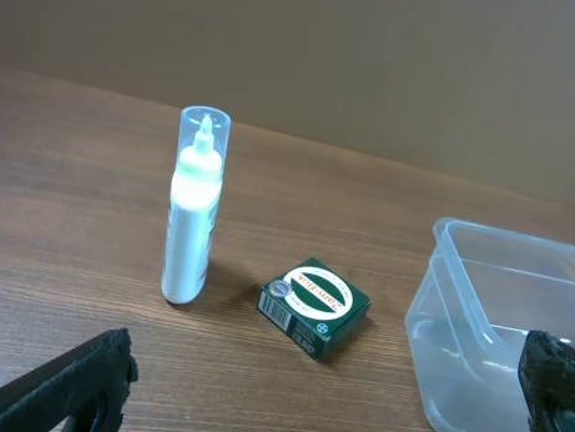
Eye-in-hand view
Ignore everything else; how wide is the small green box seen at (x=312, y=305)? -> Roughly 6.6 centimetres.
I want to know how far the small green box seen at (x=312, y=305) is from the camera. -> 29.7 centimetres or so.
